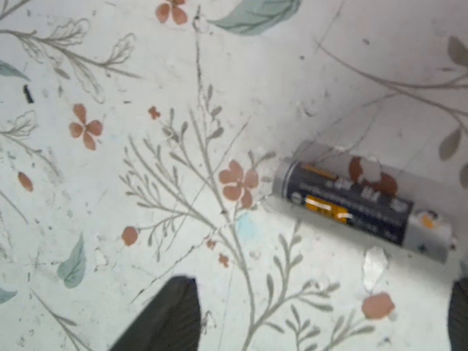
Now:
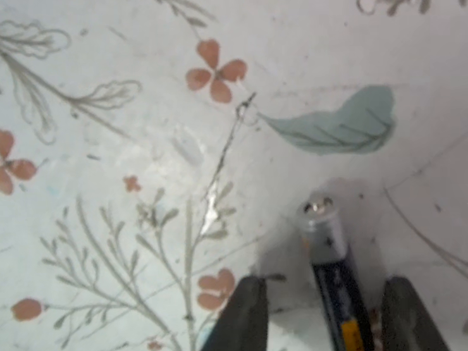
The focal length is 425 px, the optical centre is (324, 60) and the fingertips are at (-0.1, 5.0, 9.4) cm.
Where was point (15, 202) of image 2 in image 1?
[99, 154]
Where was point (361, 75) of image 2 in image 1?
out of view
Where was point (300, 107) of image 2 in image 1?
[231, 1]
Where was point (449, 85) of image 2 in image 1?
out of view
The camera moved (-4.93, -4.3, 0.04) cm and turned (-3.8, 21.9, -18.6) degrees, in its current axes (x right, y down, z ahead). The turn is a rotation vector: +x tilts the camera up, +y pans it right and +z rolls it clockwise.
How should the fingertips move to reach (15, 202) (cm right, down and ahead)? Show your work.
Same point in image 1: (99, 154)
Lens distortion: small
Corrected for the turn = (99, 154) rotated by (3.8, -21.9, 18.6) degrees = (-197, 17)
Disparity in x = -197 - 15 = -212 px
Pixels from centre = -197 - 324 = -521 px
Depth = (focal length × move right - pixels from centre × move ahead) / disparity = (425 × (-4.93) - (-521) × 0.04) / (-212) = (-2095.25 - (-20.84)) / (-212) = -2074.41 / (-212) = 9.8 cm
Right of the camera ≈ -7.2 cm
Down from the camera ≈ 3.1 cm
Offset = (right, down, depth) - fingertips = (-7.2, 3.1, 9.8) - (-0.1, 5.0, 9.4) = (-7.1, -1.9, 0.4) cm
Between the fingers? no
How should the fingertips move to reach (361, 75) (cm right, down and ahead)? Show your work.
Same point in image 1: out of view, so can't triangulate
Estimated depth ≈ 8.8 cm
Right of the camera = (x - centre x) × depth / focal length = (361 - 324) × 8.8 / 425 = 0.8 cm
Down from the camera = (y - centre y) × depth / focal length = (75 - 60) × 8.8 / 425 = 0.3 cm
Offset = (right, down, depth) - fingertips = (0.8, 0.3, 8.8) - (-0.1, 5.0, 9.4) = (0.9, -4.7, -0.6) cm
Between the fingers? no
